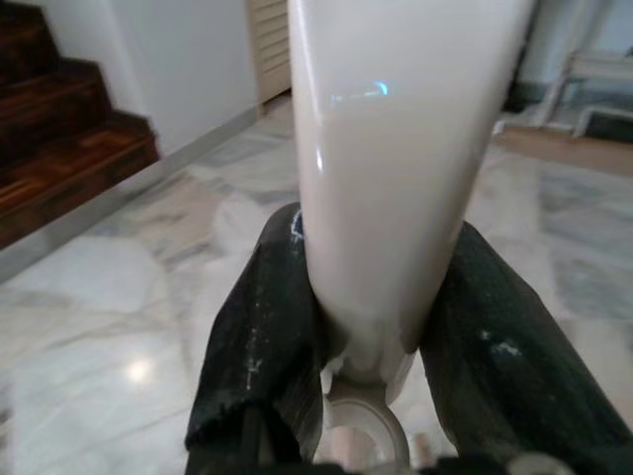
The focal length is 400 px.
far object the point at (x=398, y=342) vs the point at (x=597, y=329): the point at (x=597, y=329)
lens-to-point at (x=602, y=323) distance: 938 millimetres
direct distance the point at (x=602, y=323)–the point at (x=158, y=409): 1023 millimetres
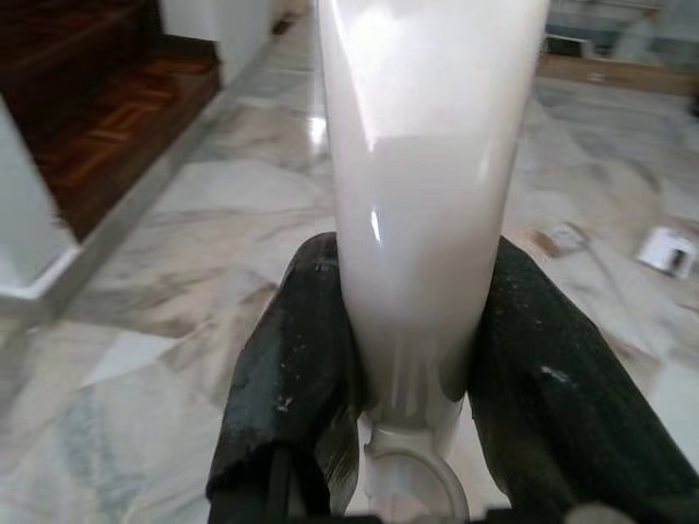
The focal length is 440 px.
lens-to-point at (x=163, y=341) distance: 946 millimetres
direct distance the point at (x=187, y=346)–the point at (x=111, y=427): 199 millimetres
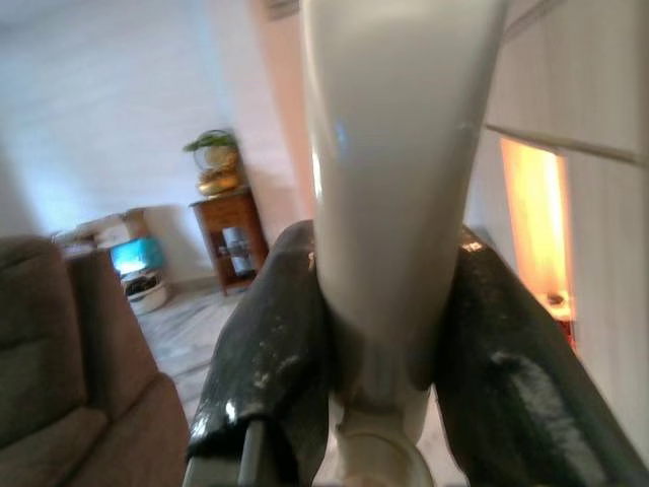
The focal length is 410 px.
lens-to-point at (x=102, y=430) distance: 934 millimetres
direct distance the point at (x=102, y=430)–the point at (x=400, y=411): 1089 millimetres
